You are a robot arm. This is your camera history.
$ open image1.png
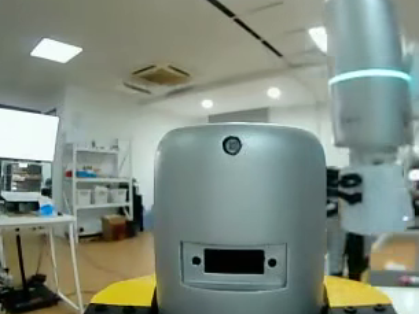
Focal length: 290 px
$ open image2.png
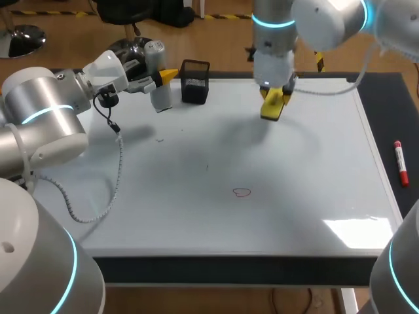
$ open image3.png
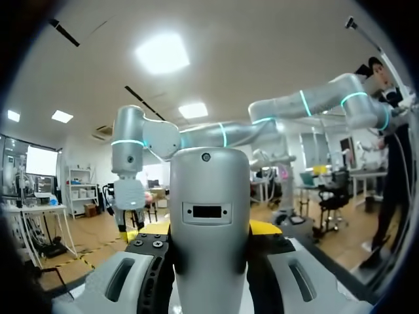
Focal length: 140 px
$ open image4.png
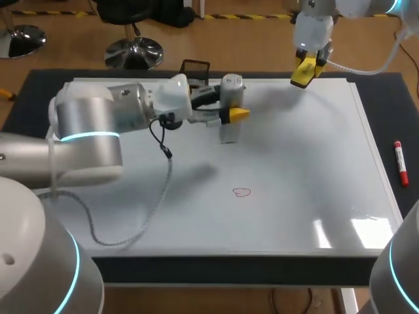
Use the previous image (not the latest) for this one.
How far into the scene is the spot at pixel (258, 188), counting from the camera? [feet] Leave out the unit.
14
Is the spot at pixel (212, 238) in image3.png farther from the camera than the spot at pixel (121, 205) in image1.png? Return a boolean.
False
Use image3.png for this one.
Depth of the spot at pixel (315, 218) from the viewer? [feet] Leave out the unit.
6
